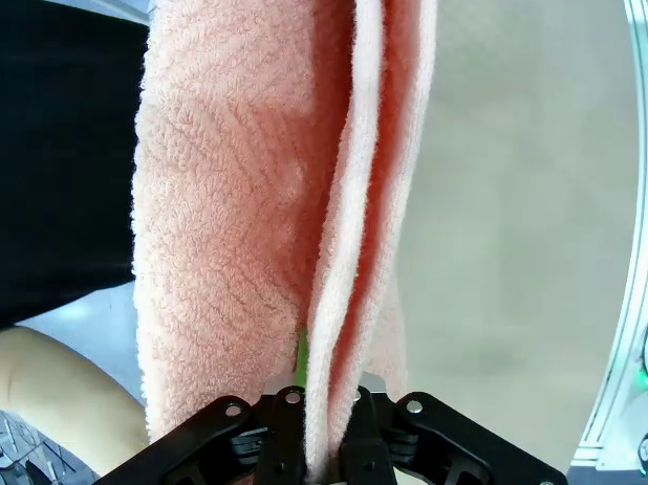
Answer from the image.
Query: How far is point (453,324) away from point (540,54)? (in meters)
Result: approx 0.383 m
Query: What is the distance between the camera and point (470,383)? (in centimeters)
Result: About 47.0 cm from the camera.
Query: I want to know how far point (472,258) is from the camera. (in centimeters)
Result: 45.9 cm or so.
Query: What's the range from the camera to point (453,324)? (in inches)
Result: Approximately 18.6 in.
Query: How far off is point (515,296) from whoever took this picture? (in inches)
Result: 17.5 in from the camera.
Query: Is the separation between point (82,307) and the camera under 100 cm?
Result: No
